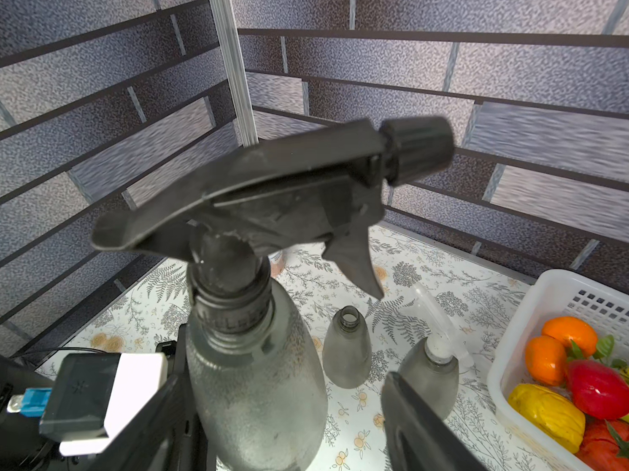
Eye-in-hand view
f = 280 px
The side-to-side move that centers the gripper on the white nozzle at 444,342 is 188 mm to the right.
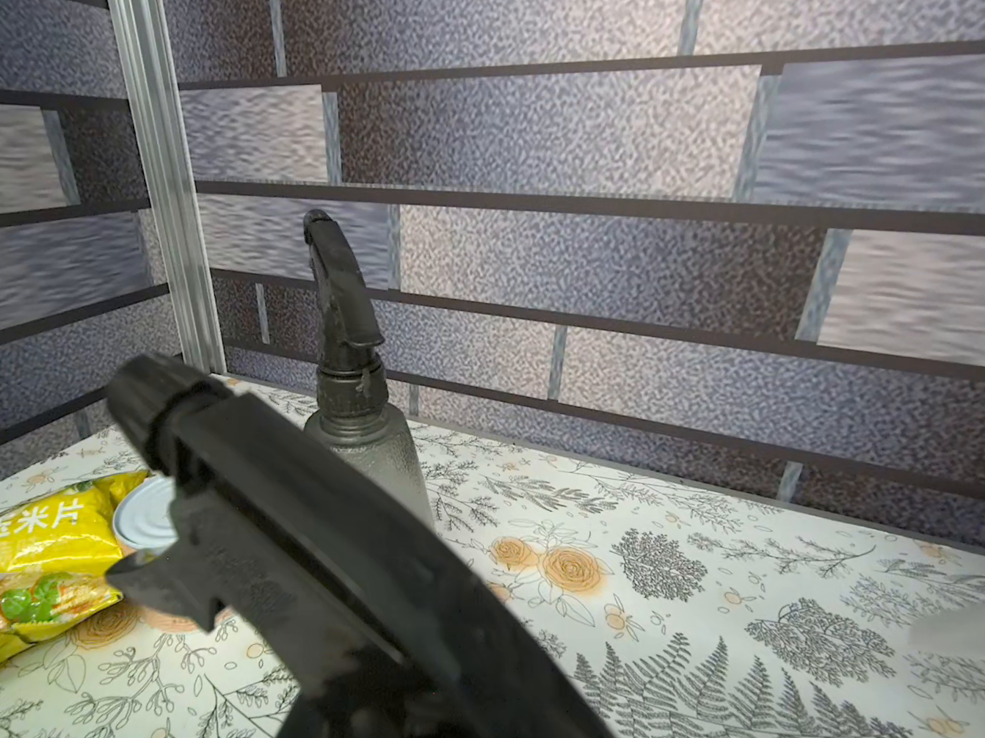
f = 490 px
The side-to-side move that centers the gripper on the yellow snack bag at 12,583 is 223 mm to the left.
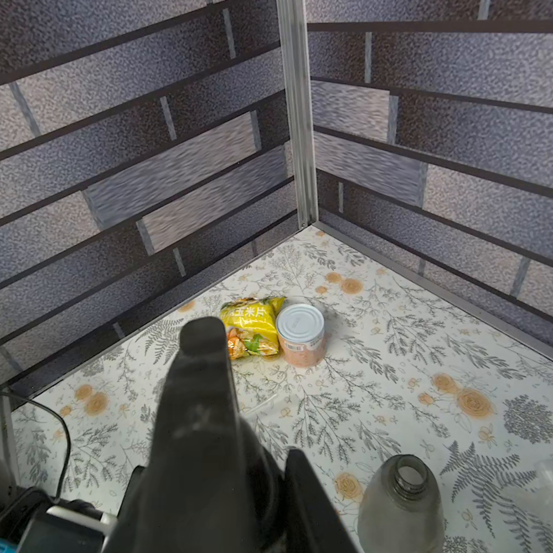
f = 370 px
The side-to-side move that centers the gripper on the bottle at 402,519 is 154 mm to the right.
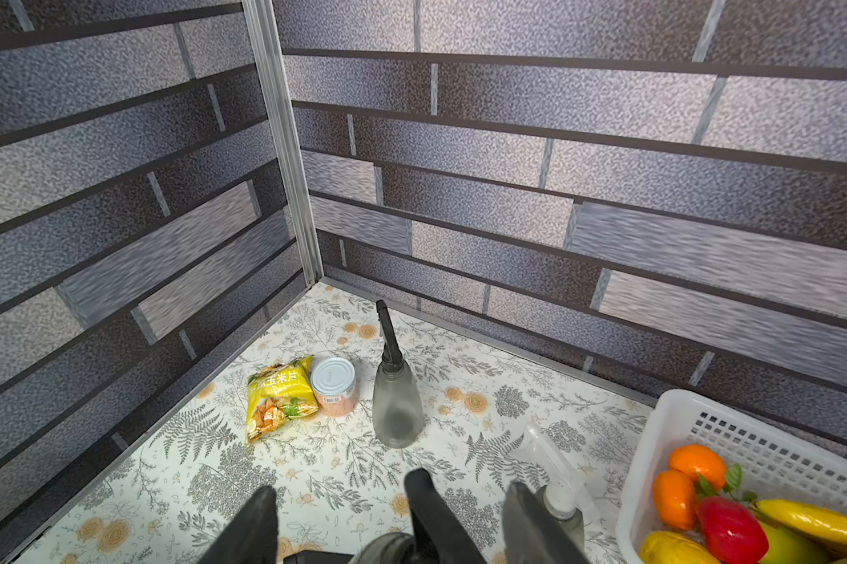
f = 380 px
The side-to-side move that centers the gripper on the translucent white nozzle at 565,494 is 176 mm to the right.
